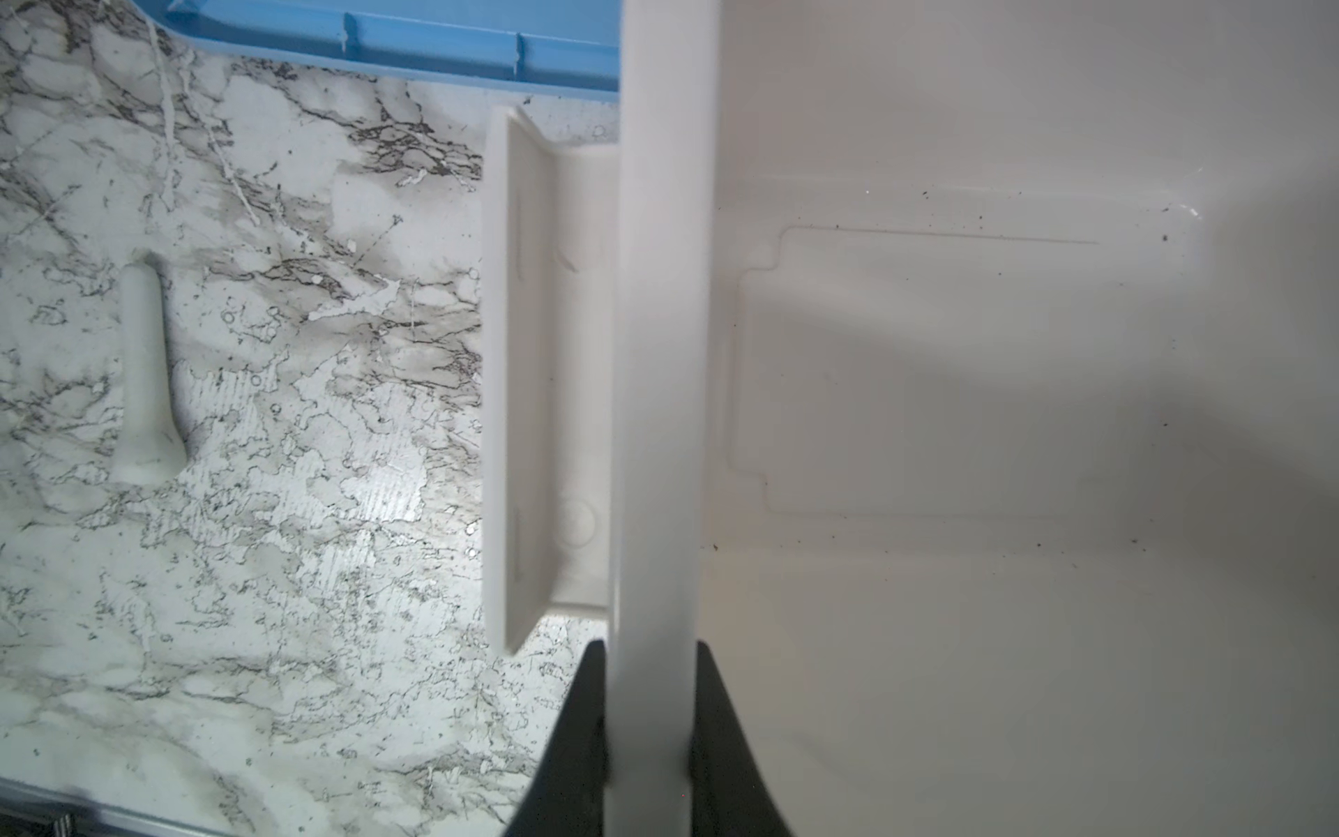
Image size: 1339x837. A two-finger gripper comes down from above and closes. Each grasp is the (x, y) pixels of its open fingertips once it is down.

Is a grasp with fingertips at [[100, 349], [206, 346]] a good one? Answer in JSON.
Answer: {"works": true}

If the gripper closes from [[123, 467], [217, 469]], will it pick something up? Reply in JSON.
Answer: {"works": true}

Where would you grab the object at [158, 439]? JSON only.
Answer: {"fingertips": [[118, 371], [194, 375]]}

